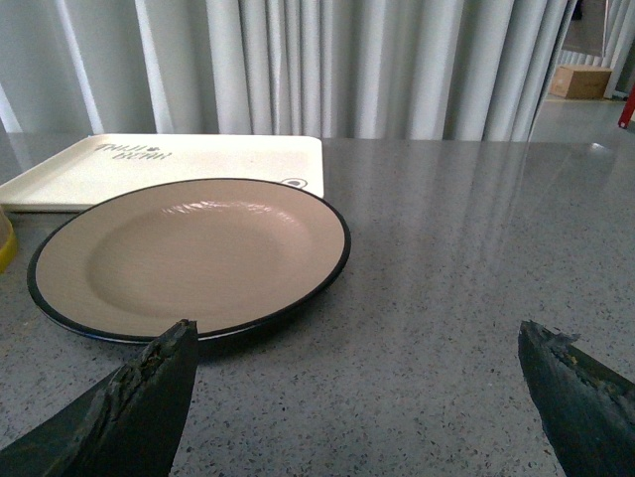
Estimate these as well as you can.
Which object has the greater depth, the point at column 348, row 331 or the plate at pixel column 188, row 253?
the plate at pixel column 188, row 253
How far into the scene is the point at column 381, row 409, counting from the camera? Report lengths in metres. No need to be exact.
0.22 metres
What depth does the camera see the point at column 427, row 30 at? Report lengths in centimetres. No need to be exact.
63 centimetres
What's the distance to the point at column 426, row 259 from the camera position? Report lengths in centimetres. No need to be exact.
37 centimetres
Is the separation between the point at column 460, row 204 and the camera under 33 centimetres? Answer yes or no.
no
